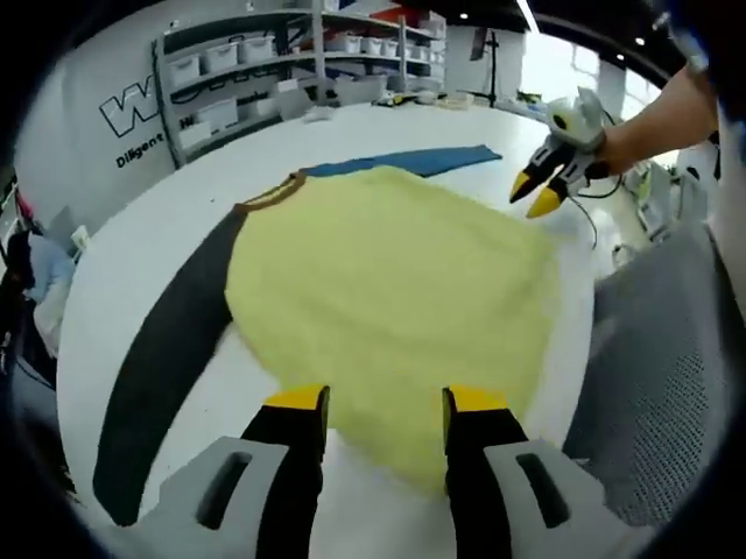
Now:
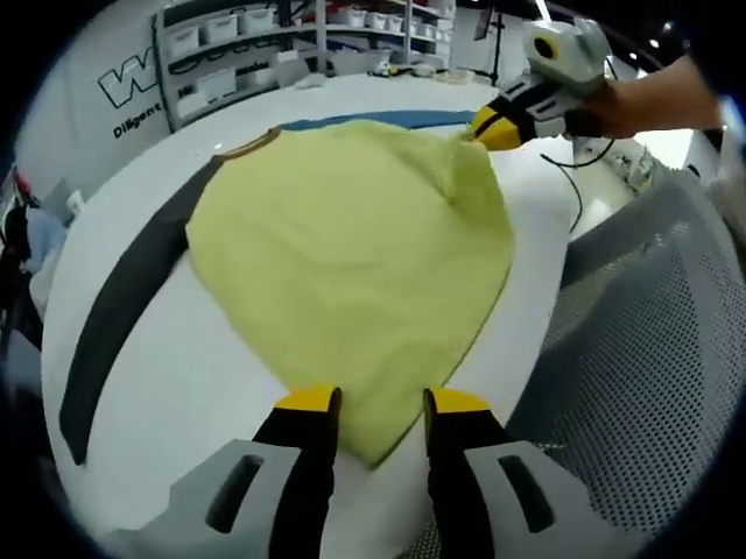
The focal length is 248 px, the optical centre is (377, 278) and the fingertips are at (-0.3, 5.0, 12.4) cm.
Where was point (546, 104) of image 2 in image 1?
[570, 168]
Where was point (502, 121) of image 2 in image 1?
[544, 190]
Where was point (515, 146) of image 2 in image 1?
[556, 207]
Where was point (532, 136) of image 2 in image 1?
[565, 196]
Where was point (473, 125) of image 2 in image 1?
[513, 188]
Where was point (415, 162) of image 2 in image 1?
[452, 216]
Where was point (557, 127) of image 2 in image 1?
[581, 183]
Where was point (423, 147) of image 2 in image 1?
[458, 199]
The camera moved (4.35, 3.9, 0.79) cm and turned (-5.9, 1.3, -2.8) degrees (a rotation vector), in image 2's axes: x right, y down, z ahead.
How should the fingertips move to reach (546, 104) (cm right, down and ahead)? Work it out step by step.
Match in image 1: (570, 168)
Lens distortion: too large to triangulate
Depth ≈ 14.4 cm
Right of the camera ≈ 15.5 cm
Down from the camera ≈ -16.1 cm
From the fingertips = (right, down, depth) - fingertips = (15.5, -16.1, 14.4) - (-0.3, 5.0, 12.4) = (15.8, -21.1, 2.0) cm
Between the fingers? no
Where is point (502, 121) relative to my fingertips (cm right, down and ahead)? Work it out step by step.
Match in image 1: (544, 190)
Lens distortion: too large to triangulate
Depth ≈ 17.0 cm
Right of the camera ≈ 11.4 cm
Down from the camera ≈ -14.3 cm
From the fingertips = (right, down, depth) - fingertips = (11.4, -14.3, 17.0) - (-0.3, 5.0, 12.4) = (11.7, -19.3, 4.6) cm
Between the fingers? no
